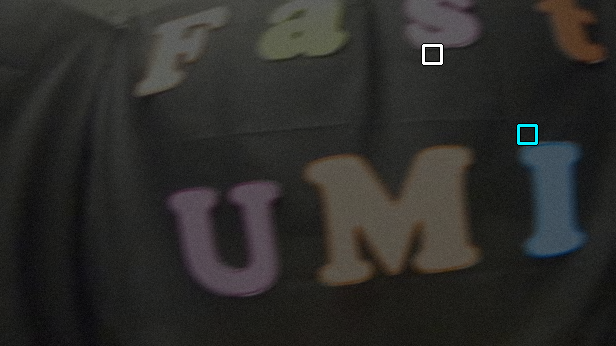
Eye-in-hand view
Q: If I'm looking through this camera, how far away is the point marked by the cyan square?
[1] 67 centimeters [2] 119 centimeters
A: [1] 67 centimeters
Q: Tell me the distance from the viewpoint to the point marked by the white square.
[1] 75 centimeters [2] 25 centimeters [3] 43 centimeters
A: [1] 75 centimeters
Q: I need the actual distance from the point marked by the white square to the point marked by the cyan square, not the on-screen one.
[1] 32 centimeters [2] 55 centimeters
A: [1] 32 centimeters
